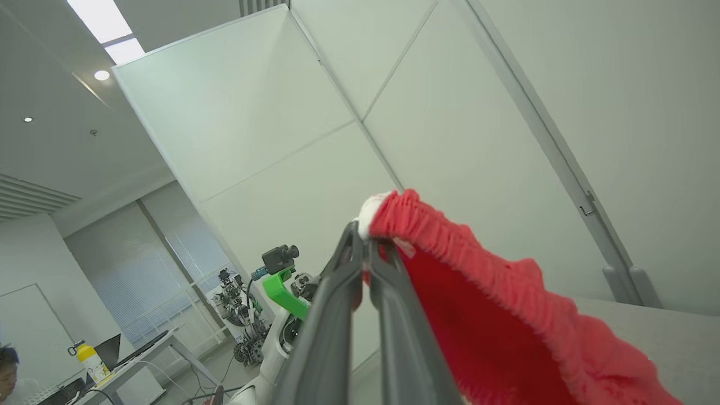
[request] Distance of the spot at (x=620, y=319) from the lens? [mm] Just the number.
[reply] 440
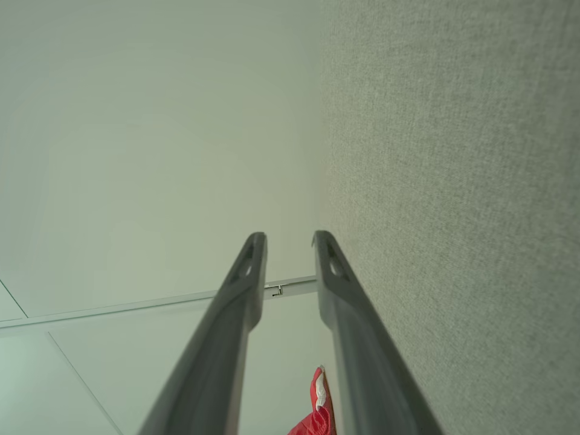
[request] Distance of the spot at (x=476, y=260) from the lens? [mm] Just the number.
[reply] 136
